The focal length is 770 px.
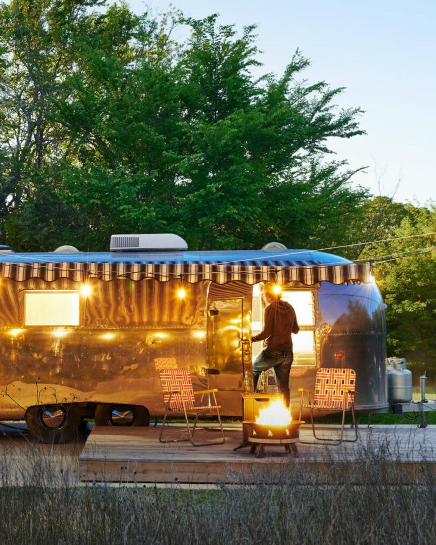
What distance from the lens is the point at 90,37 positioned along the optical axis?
26.0 m

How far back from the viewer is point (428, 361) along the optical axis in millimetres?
32062

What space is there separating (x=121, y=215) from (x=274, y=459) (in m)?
12.6

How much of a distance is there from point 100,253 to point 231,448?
3.55m

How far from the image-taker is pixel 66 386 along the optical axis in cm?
1009

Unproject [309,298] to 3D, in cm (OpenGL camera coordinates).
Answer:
(126, -36, -1051)

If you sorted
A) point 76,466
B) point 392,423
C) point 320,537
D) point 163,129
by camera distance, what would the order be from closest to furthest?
point 320,537 → point 76,466 → point 392,423 → point 163,129

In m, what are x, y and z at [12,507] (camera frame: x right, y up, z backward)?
(-1.31, -1.50, -4.88)

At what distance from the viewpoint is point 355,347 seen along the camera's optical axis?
34.5 feet

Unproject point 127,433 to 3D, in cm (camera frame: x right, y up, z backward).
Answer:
(-113, -201, -959)

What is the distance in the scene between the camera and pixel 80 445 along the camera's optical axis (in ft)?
32.9

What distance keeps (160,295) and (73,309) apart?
3.87 ft

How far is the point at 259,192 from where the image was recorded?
19.8 metres

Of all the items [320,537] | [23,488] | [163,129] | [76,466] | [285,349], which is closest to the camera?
[320,537]

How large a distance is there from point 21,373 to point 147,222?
920 centimetres

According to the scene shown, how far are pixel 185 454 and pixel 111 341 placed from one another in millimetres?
2623

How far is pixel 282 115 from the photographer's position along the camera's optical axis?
20.8m

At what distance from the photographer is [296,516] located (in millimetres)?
4383

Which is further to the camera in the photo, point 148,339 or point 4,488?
point 148,339

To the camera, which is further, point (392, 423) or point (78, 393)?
point (392, 423)

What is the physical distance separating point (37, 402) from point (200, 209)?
9.79m

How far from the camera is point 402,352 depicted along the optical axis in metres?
32.4

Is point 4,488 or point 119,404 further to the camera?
point 119,404
